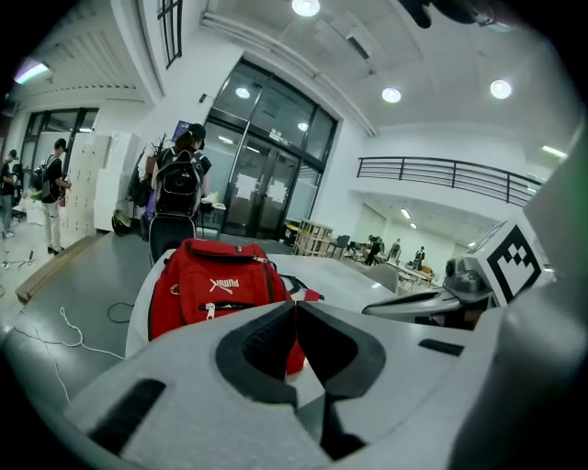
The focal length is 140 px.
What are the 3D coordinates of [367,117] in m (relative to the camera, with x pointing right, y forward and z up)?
(2.605, 3.722, 4.146)

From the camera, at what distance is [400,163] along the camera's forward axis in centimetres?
345.4

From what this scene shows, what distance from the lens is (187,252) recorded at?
33.1 centimetres

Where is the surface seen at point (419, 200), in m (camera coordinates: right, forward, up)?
(3.489, 3.021, 0.943)

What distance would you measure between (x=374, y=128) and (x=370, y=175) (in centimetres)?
189.7

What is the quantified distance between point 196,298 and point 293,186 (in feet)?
12.879

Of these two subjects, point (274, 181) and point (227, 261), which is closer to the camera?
point (227, 261)

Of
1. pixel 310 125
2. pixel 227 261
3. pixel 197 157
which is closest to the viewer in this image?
pixel 227 261

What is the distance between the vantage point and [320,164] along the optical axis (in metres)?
4.106

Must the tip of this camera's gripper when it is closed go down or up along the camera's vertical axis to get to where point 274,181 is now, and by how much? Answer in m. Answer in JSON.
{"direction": "up", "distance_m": 1.469}

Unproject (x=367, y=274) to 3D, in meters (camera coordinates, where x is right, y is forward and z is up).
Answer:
(0.781, 1.328, -0.427)

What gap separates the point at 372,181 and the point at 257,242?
13.719ft

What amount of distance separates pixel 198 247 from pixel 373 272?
151.0 cm

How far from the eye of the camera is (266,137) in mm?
3016

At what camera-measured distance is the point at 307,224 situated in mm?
2996

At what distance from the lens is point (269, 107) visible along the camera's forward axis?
2852 millimetres

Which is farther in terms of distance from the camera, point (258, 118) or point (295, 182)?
point (295, 182)

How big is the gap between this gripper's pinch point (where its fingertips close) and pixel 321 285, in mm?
583

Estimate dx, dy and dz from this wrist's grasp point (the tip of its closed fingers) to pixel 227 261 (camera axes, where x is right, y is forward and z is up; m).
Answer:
(-0.194, 0.257, -0.022)

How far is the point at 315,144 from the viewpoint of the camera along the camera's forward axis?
3924 millimetres

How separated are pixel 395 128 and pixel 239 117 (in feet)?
16.712

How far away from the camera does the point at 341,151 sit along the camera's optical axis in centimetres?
405.3

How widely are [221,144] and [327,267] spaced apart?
3.375 m

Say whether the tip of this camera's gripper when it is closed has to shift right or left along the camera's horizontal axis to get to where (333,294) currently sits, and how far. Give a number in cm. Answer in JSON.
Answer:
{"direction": "right", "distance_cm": 17.1}

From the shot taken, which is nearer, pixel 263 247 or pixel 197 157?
pixel 197 157

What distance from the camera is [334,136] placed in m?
4.011

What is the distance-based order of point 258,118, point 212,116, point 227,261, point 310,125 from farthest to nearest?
point 310,125, point 258,118, point 212,116, point 227,261
